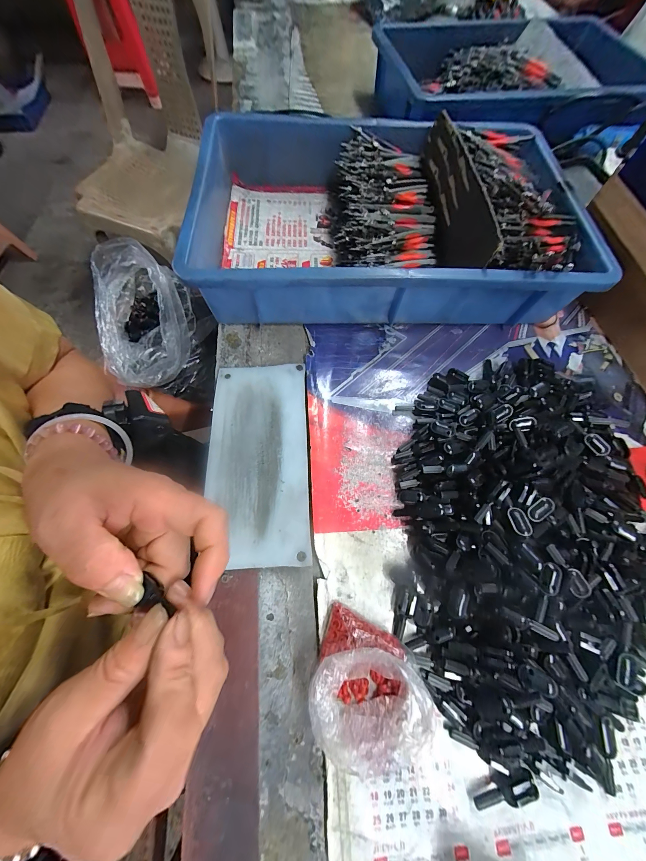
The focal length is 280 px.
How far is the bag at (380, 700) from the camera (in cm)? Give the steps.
Endpoints: (361, 616), (361, 778)
Real span ≈ 11.4 cm
Span in pixels = 778 − 616 = 162 px
Depth = focal length × real span / span in pixels = 280 × 11.4 / 162 = 19.7 cm
